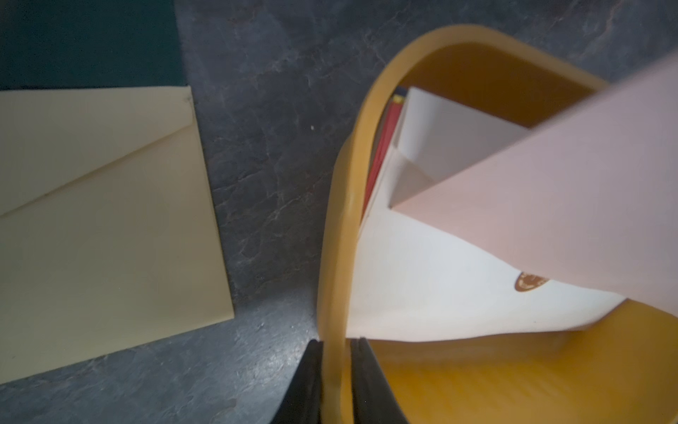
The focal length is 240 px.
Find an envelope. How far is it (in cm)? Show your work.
Location: (114, 271)
Edge pixels: (109, 88), (116, 350)
Span in the image = sqrt((116 - 109)^2 + (350 - 88)^2) = 262 px
Real span ≈ 11.1 cm
Depth = focal length * real span / span in the image = 240 * 11.1 / 262 = 10.2 cm
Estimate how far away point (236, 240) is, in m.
0.123
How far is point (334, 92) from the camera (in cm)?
13.4
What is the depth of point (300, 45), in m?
0.127
